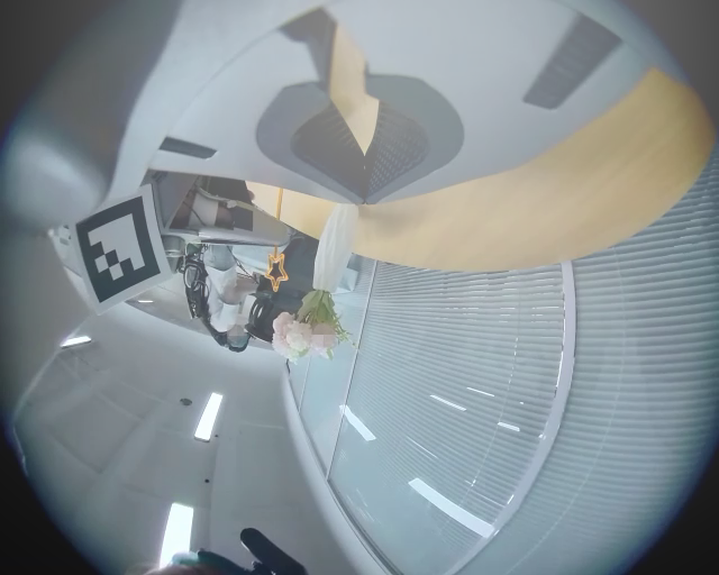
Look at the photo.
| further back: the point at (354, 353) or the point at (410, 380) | the point at (354, 353) |
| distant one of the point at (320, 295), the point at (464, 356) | the point at (464, 356) |
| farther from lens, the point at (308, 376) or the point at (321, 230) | the point at (308, 376) |
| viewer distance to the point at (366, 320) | 1.192 m |
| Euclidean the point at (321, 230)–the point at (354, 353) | 0.940 m |
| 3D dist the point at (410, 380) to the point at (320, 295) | 0.655 m |
